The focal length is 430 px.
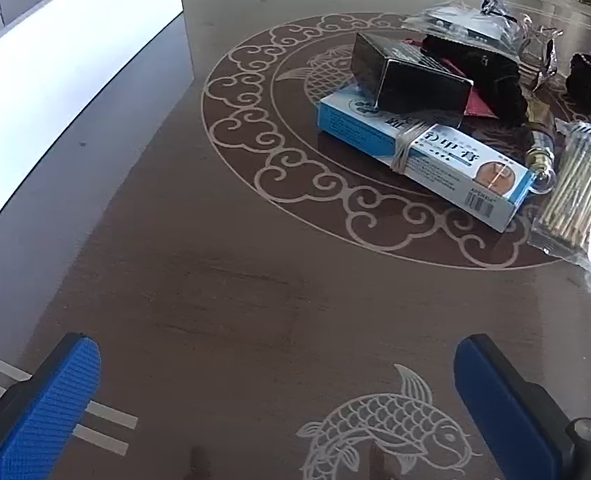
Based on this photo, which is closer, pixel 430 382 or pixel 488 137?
pixel 430 382

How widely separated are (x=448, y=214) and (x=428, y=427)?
0.130 m

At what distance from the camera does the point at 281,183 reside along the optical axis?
10.52 inches

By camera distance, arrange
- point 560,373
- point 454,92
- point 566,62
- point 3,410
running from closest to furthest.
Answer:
point 3,410
point 560,373
point 454,92
point 566,62

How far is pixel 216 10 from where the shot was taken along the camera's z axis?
447mm

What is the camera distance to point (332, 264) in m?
0.232

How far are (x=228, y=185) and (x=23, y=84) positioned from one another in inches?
6.84

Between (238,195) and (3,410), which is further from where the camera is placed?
(238,195)

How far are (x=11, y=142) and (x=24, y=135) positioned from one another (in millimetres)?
14

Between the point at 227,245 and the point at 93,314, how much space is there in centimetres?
8.5

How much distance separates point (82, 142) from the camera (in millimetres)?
302

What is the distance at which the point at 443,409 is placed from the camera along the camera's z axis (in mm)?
182

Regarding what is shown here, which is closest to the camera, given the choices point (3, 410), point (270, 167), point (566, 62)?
point (3, 410)

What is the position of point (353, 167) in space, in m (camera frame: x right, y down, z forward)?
(0.038, -0.048, 0.277)

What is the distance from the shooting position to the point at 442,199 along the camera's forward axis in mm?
261

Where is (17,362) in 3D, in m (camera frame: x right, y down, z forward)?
(-0.152, 0.071, 0.194)

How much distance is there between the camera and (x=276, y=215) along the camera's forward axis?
0.827ft

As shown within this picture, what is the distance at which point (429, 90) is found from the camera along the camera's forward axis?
242mm

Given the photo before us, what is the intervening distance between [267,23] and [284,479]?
419 mm

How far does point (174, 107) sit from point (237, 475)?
271mm

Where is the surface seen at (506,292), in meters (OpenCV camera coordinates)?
(0.118, 0.030, 0.219)

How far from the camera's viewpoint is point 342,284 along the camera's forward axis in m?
0.224
